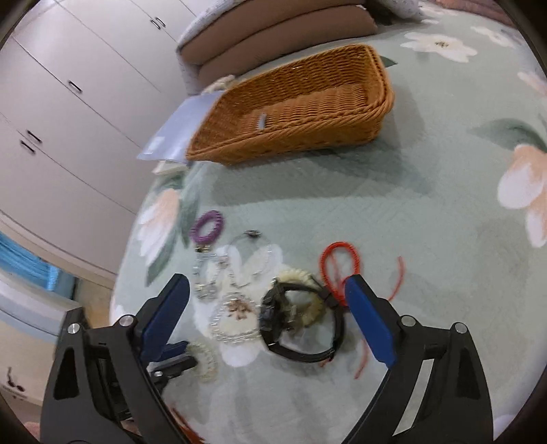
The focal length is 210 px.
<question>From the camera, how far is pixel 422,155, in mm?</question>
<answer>168 mm</answer>
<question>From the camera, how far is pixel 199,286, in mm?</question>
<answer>244 mm</answer>
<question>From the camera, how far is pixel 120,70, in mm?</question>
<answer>835 mm</answer>
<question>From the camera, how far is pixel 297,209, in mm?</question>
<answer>222 mm</answer>
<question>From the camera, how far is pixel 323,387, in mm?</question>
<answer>127 mm</answer>
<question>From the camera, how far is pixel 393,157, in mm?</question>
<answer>186 mm</answer>
